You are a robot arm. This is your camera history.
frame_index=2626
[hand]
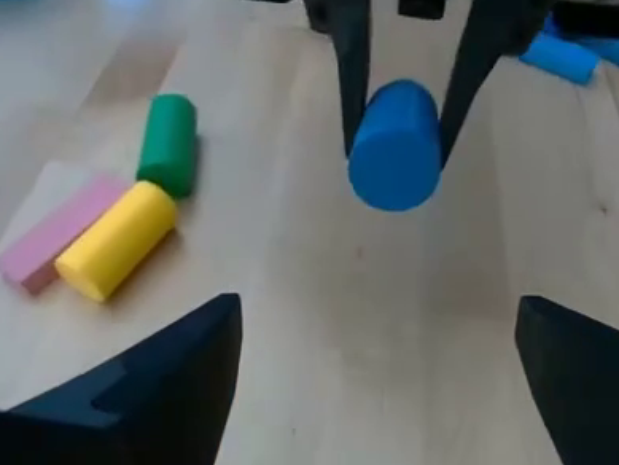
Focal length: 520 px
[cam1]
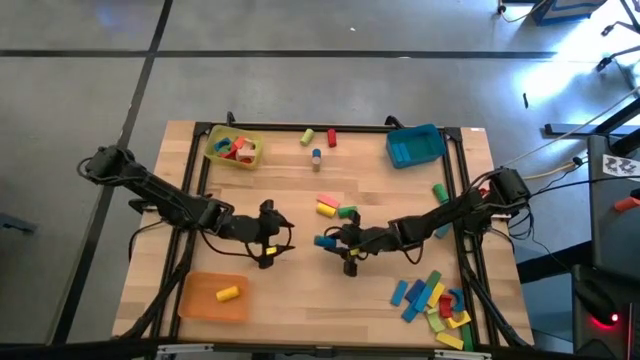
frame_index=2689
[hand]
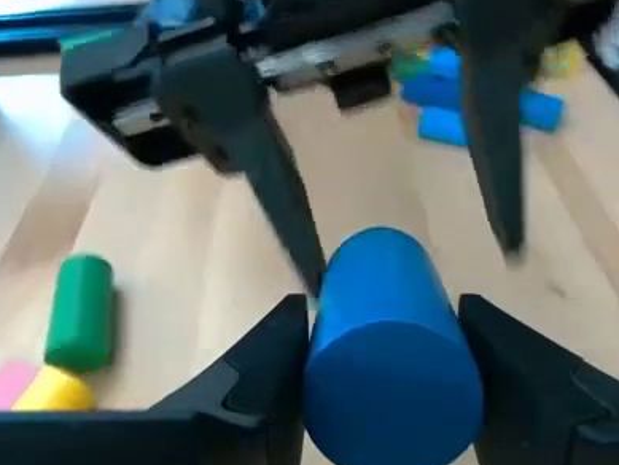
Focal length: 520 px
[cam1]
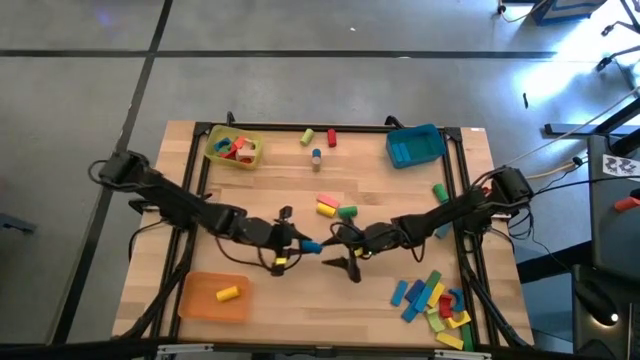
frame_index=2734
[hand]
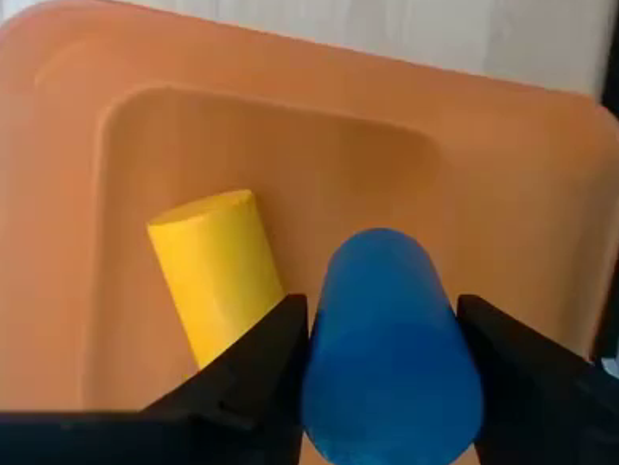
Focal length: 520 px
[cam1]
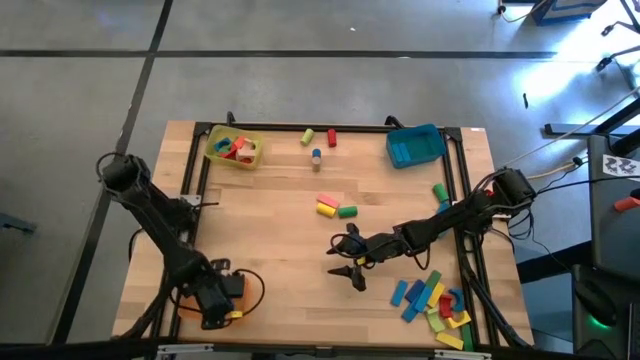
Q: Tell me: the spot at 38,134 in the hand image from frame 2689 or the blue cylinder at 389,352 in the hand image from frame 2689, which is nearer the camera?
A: the blue cylinder at 389,352 in the hand image from frame 2689
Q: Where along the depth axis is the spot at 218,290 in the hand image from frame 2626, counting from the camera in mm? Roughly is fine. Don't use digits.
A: two hundred seventy-three millimetres
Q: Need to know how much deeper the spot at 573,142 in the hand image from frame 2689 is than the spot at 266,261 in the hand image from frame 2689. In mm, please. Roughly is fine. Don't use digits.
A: sixty-four millimetres
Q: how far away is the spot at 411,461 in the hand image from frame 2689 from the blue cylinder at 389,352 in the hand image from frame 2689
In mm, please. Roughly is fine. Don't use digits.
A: eighteen millimetres
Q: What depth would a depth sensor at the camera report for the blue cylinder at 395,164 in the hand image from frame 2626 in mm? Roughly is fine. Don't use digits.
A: one hundred sixty millimetres
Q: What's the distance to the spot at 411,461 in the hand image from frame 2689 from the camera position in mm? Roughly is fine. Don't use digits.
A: seventy-eight millimetres
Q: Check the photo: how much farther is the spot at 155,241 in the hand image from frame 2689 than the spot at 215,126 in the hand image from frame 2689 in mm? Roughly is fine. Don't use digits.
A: one hundred eighty-six millimetres
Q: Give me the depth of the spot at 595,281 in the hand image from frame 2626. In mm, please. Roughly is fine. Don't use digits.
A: two hundred eighty-two millimetres
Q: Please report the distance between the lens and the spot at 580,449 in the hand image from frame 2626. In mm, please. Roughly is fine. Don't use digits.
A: eighty-three millimetres
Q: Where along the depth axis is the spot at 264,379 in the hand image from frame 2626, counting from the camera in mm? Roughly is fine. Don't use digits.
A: two hundred forty-five millimetres
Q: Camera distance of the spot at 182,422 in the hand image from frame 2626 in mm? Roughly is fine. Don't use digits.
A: seventy-five millimetres
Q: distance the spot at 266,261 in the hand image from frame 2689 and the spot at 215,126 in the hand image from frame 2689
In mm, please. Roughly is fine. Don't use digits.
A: one hundred seventy-five millimetres
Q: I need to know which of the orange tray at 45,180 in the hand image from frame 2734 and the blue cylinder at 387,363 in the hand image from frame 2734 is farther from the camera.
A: the orange tray
